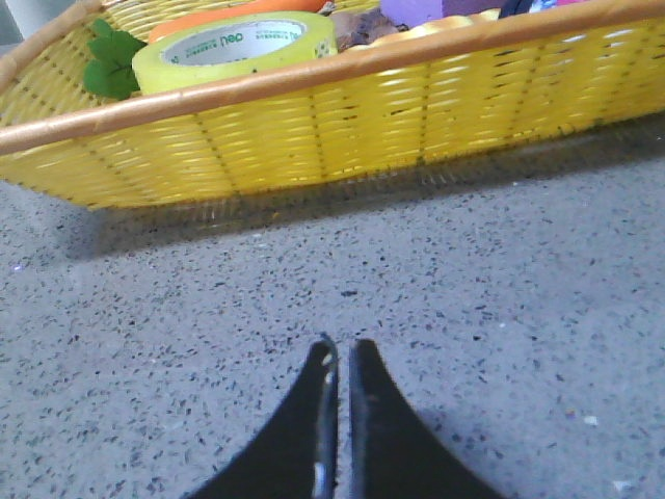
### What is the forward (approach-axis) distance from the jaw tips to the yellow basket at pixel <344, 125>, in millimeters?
Around 113 millimeters forward.

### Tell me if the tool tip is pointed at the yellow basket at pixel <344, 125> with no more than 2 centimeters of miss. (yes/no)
No

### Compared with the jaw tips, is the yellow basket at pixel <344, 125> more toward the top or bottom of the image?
The yellow basket at pixel <344, 125> is closer to the top edge than the jaw tips.

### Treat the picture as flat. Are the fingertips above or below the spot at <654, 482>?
In the picture, the fingertips are above the spot at <654, 482>.

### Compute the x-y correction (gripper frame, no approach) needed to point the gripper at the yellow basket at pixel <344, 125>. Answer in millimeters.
It's 4 millimeters right and 41 millimeters up.

